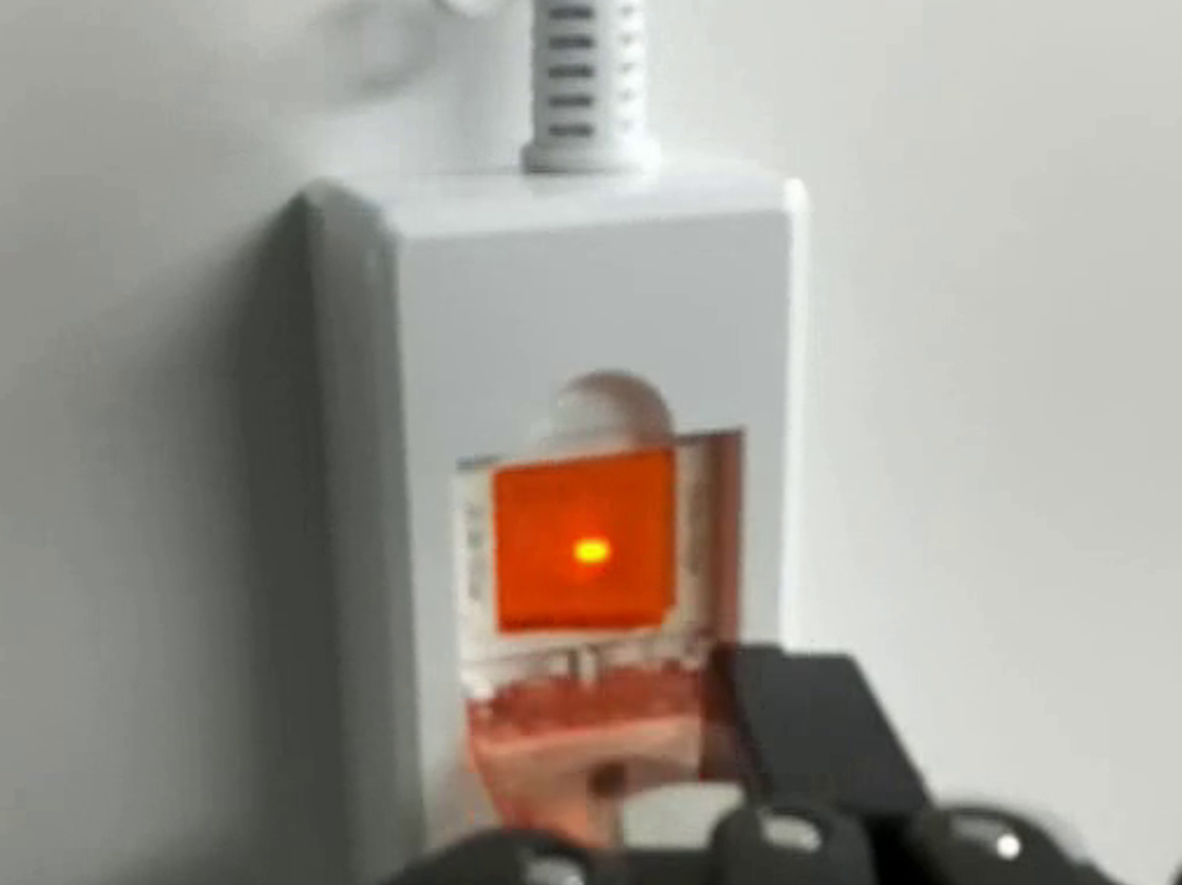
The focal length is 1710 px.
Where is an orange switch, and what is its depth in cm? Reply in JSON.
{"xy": [582, 512], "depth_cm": 18.6}
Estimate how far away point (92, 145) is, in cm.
19.6
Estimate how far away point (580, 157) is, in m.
0.188
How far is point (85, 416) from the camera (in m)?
0.206
